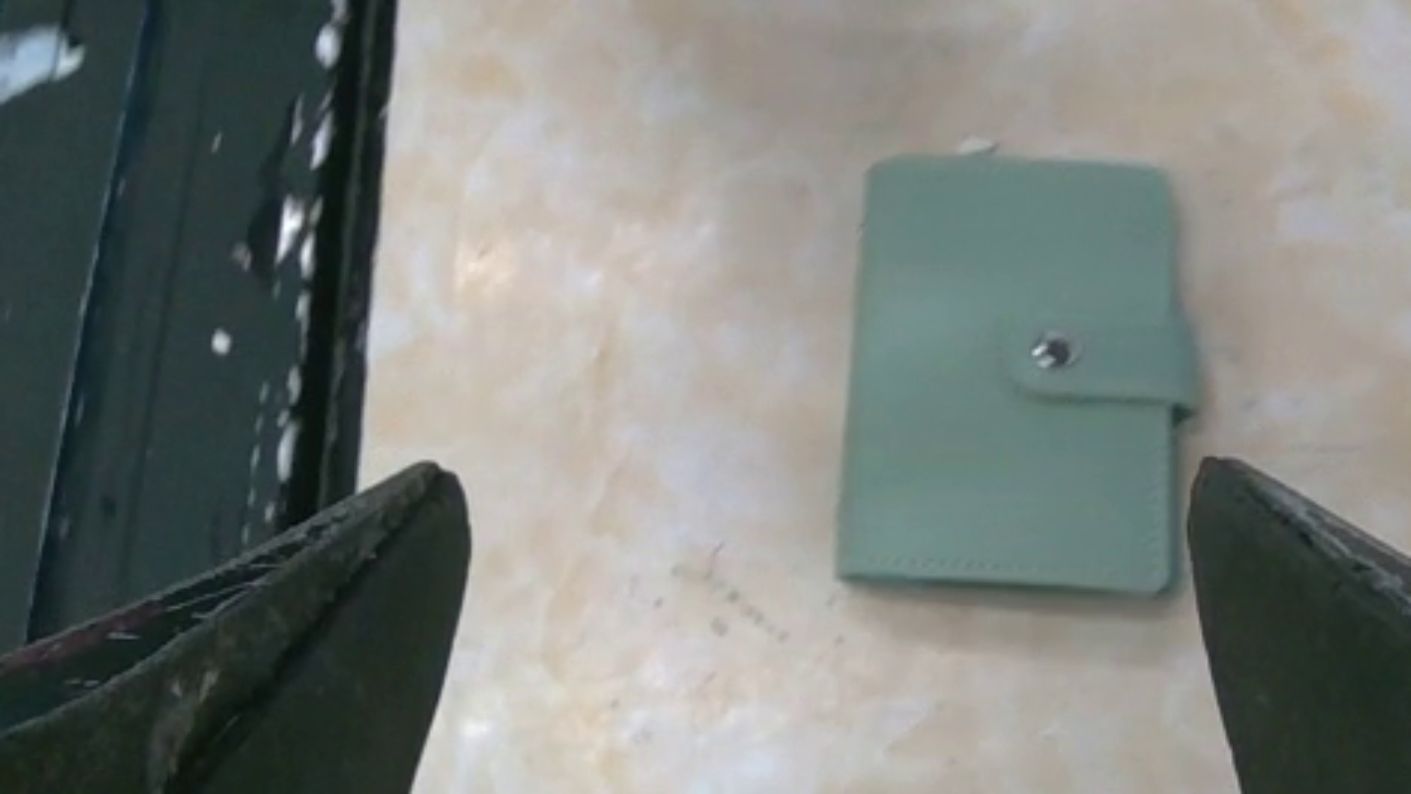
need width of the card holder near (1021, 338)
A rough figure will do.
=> around 8 centimeters
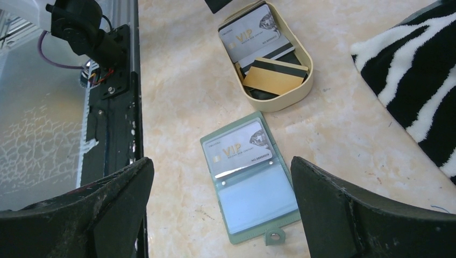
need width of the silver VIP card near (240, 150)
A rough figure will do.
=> around 6 centimeters
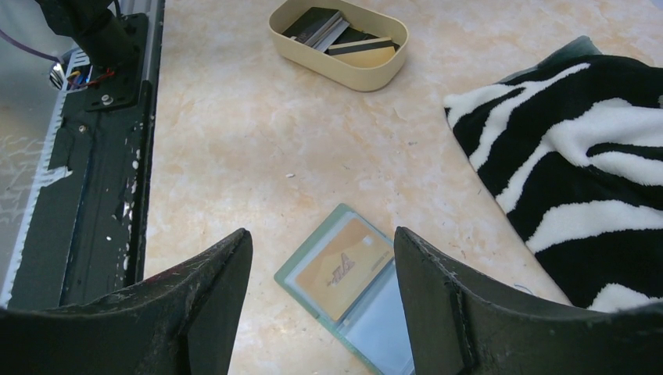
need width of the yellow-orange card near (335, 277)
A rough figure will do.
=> around 5 centimeters
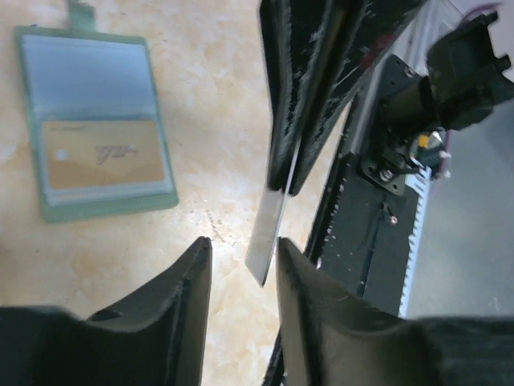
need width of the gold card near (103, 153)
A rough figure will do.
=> around 5 centimeters
